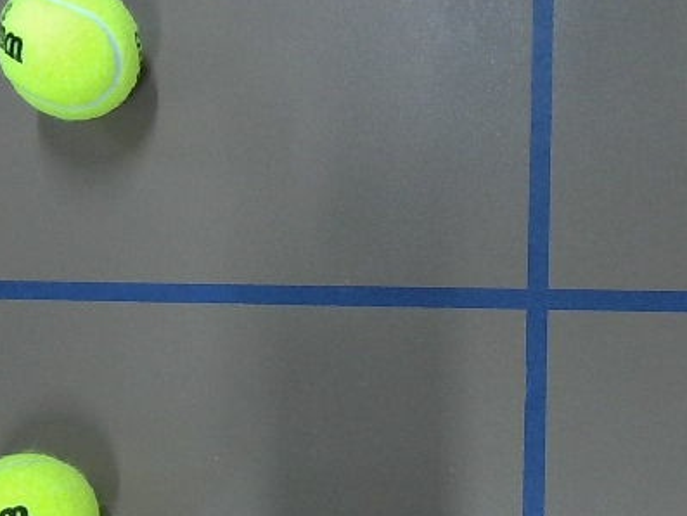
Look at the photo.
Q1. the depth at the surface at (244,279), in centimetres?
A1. 41.3 cm

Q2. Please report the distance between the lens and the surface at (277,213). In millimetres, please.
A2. 414 mm

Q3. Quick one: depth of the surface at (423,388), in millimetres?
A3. 388 mm

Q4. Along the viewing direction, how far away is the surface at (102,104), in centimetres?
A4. 40.5 cm

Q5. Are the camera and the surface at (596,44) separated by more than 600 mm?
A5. No

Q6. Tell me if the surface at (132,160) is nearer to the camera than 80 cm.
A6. Yes

